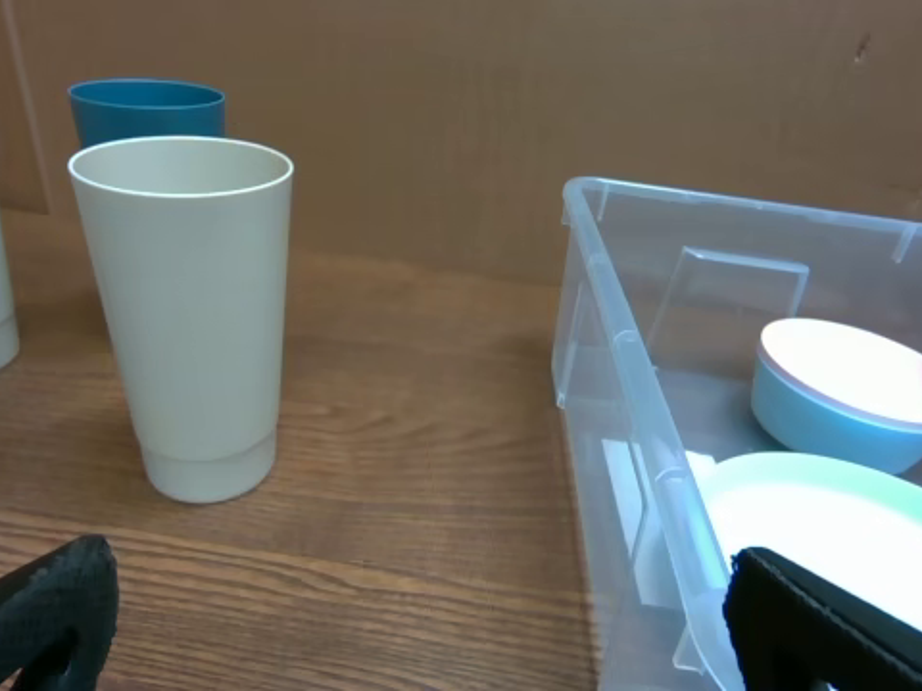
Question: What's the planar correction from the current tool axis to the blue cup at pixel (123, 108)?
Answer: left 16.8 cm, up 4.0 cm

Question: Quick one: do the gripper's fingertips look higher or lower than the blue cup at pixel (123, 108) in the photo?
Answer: lower

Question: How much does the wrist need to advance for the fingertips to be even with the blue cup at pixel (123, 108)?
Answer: 29.5 cm

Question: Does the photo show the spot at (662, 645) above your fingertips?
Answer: no

